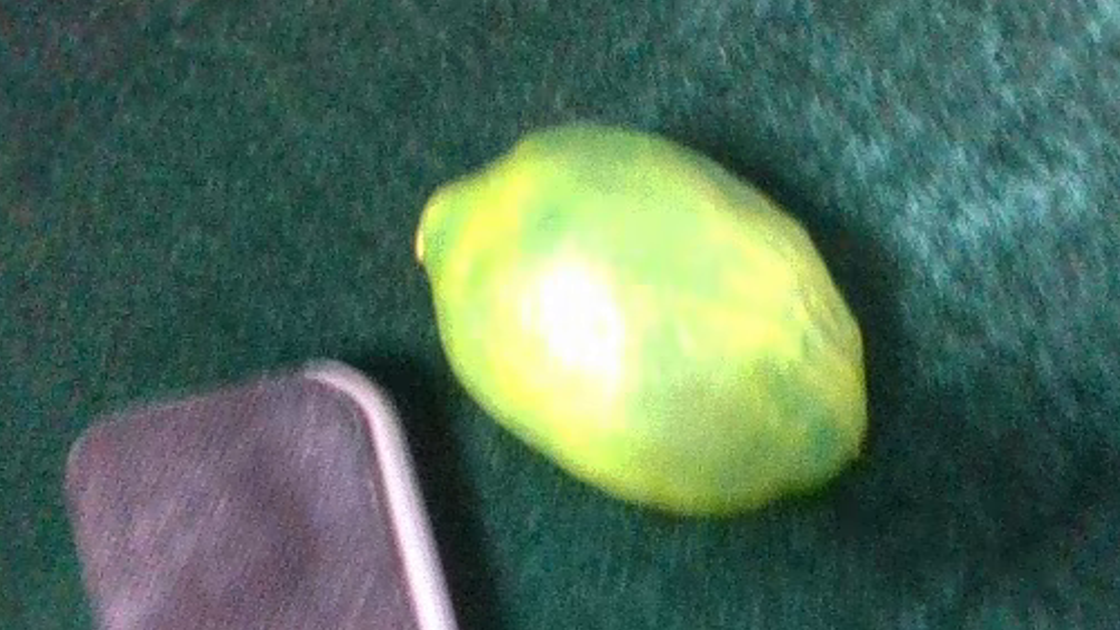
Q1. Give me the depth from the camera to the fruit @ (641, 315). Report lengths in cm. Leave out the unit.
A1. 22

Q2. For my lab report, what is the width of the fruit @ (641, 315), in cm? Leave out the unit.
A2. 6

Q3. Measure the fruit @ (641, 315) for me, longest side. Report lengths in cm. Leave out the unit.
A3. 9

